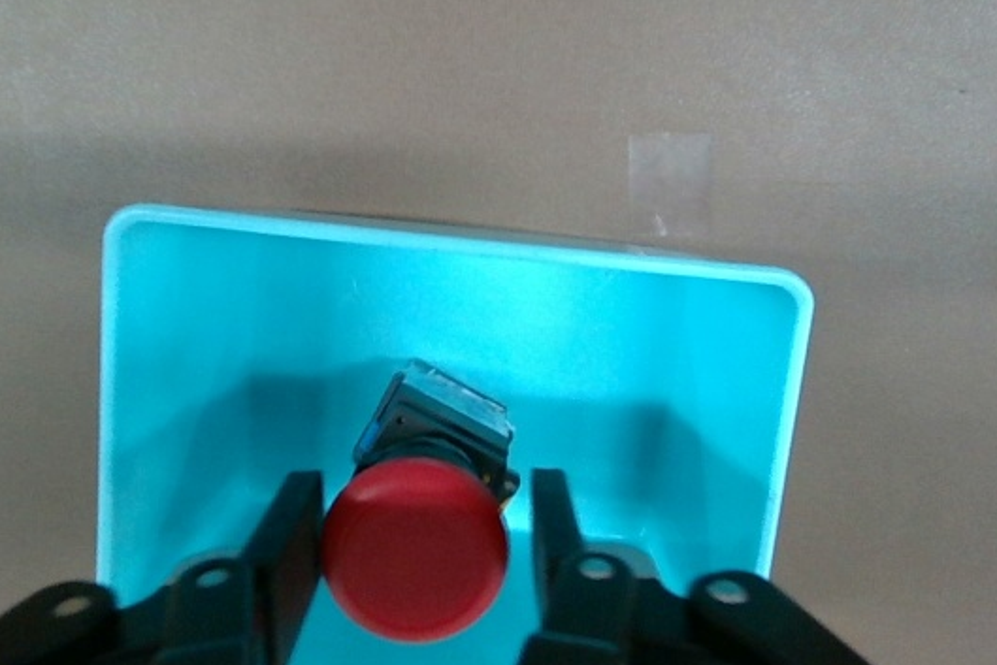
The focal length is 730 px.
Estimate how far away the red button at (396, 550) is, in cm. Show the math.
Real size ≈ 3.9 cm
Opposite edges: (323, 550), (507, 550)
Size in the image = 507 − 323 = 184 px
Distance from the camera = focal length × real size ÷ size in the image = 730 × 3.9 ÷ 184 = 15.5 cm
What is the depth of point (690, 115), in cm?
21.0
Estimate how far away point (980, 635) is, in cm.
23.3
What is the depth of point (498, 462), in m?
0.194
